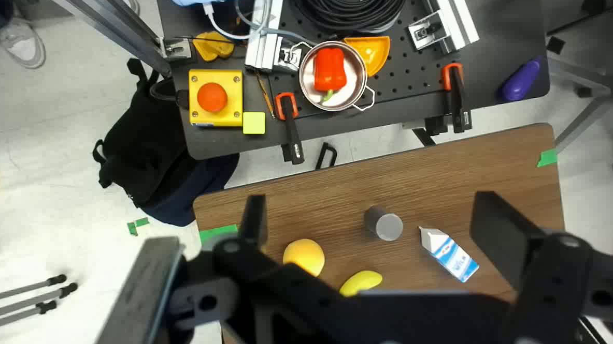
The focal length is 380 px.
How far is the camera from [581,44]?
1432 millimetres

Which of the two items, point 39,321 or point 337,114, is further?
point 39,321

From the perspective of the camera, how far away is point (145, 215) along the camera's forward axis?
4.340 feet

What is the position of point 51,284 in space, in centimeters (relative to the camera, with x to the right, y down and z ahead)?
(-86.4, 38.3, 128.9)

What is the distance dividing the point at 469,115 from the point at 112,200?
3.893 ft

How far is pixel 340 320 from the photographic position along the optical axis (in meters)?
0.077

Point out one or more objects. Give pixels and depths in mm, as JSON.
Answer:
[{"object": "red bell pepper", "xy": [329, 70], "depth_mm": 553}, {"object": "round shiny metal pot", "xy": [356, 81], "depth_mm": 580}, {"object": "black perforated board", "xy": [411, 75], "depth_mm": 609}]

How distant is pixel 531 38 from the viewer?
0.633 meters

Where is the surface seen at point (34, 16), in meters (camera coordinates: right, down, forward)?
(-0.880, -0.505, 1.226)

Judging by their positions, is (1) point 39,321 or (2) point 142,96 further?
(1) point 39,321

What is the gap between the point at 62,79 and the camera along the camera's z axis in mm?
1253

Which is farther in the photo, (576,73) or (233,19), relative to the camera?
(576,73)

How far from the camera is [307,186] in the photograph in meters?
0.628

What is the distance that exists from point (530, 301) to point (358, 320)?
4.0 cm

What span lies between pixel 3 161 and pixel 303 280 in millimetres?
1540

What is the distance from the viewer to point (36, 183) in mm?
1276

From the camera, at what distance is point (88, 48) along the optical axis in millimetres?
1250

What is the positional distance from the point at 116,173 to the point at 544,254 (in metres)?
1.113
